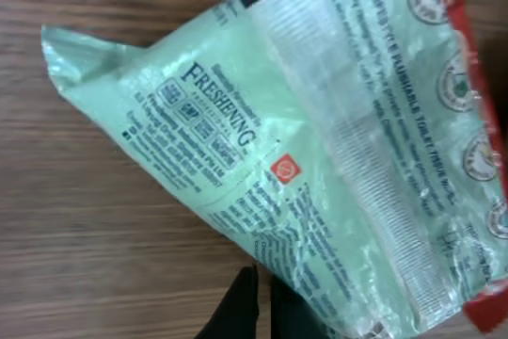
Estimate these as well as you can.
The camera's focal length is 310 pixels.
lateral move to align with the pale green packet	left: 0.7 in
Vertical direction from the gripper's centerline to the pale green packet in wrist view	up
